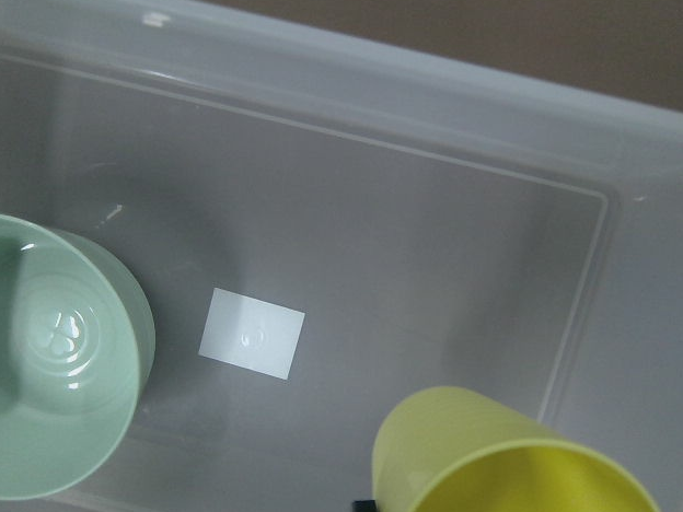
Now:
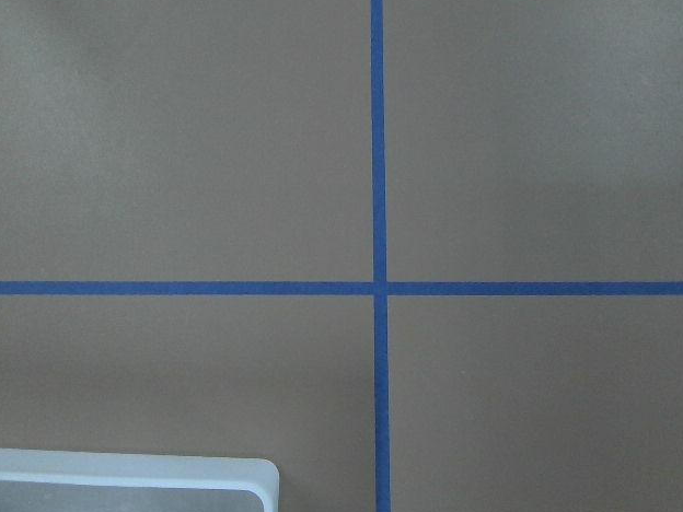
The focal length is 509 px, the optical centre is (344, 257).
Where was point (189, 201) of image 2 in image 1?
out of view
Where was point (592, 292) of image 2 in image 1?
out of view
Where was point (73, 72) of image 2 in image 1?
out of view
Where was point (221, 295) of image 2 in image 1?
out of view
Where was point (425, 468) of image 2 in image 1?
out of view
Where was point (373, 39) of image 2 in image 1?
out of view
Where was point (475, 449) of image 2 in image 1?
out of view
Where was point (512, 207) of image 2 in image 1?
out of view
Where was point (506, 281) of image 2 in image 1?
out of view
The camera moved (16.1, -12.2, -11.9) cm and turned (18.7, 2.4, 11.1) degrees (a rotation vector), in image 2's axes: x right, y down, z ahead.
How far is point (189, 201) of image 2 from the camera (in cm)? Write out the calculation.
In image 1: out of view, so can't triangulate
Depth ~ 39.0 cm
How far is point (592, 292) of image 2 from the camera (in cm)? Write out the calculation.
In image 1: out of view, so can't triangulate
Depth ~ 37.7 cm
